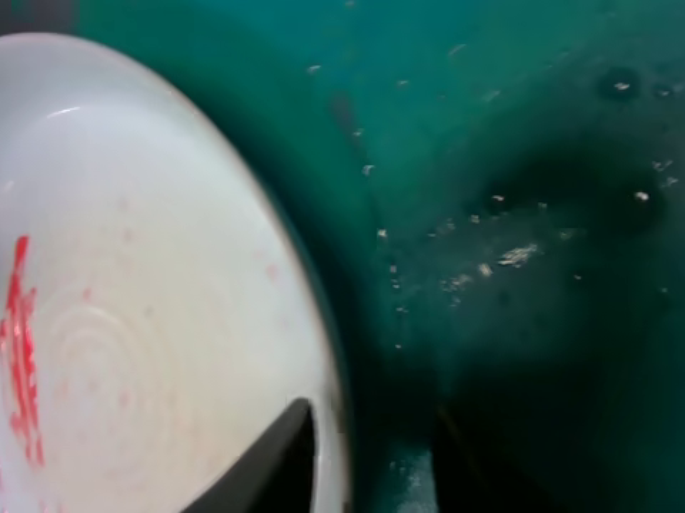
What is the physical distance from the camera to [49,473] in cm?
14.5

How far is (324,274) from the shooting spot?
104mm

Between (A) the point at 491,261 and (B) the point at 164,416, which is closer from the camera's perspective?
(A) the point at 491,261

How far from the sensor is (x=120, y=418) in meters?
0.13

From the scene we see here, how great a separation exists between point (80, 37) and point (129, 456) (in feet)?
0.38

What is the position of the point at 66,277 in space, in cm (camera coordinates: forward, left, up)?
(13.4, 7.7, -0.6)

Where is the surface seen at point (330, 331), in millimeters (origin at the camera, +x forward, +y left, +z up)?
(101, 2, -16)

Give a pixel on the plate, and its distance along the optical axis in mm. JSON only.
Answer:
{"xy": [107, 285], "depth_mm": 126}

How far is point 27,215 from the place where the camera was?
0.14 meters

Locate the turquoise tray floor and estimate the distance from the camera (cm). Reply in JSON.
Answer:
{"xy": [605, 214], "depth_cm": 7.9}

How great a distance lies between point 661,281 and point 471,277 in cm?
3.3

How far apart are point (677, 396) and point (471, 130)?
6.0cm

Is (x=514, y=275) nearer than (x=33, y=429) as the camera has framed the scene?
Yes

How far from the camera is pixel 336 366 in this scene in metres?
0.10

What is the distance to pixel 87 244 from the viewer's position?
0.13 metres

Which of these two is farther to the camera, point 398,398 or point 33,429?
point 33,429

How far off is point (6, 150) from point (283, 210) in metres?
0.09

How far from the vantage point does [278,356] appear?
0.10 m

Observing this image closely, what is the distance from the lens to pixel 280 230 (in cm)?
10.3
